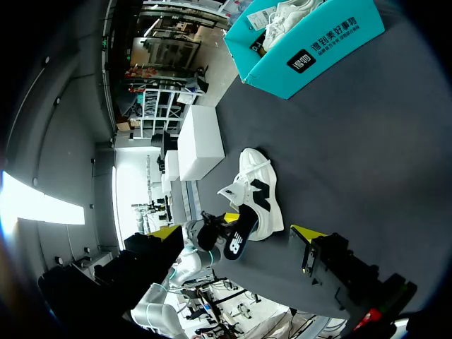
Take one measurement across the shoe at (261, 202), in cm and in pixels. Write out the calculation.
Physical span ≈ 21.6 cm
Edge pixels: (239, 170), (280, 230)
Span in pixels = sqrt((280 - 239)^2 + (230 - 170)^2) = 73 px
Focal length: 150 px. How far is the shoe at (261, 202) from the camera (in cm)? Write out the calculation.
Distance = focal length * physical span / span in pixels = 150 * 21.6 / 73 = 44.4 cm
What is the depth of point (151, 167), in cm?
423.5
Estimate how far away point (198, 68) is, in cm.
304.0
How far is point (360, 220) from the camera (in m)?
0.219
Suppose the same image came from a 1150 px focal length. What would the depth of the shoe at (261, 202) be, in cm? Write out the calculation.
Distance = focal length * physical span / span in pixels = 1150 * 21.6 / 73 = 340.3 cm
